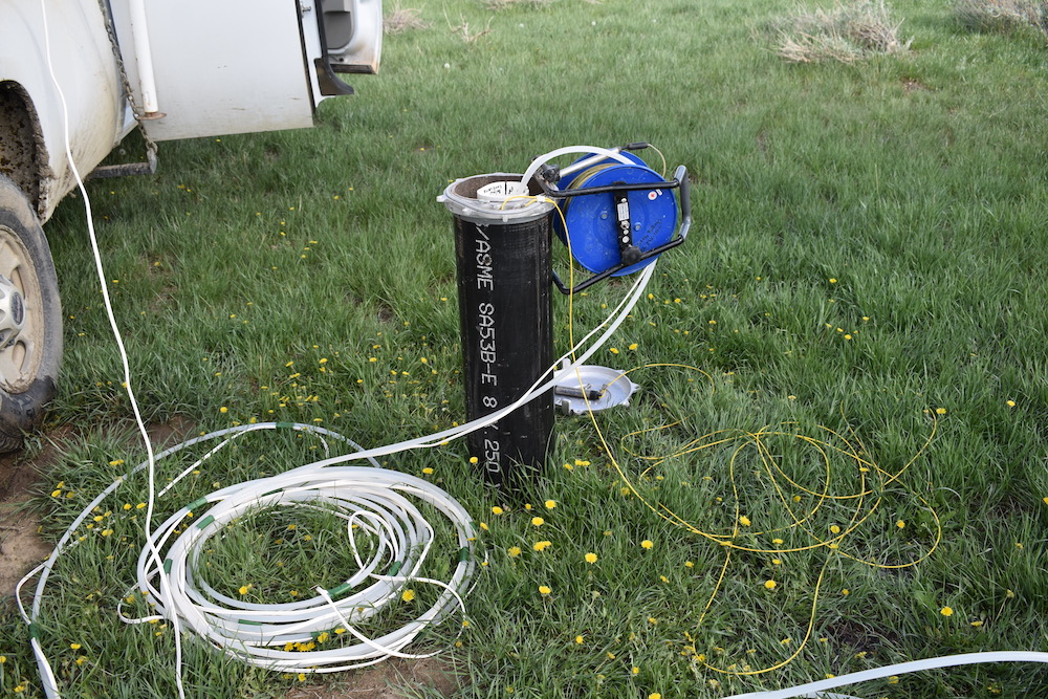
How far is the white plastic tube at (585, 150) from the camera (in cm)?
219.9
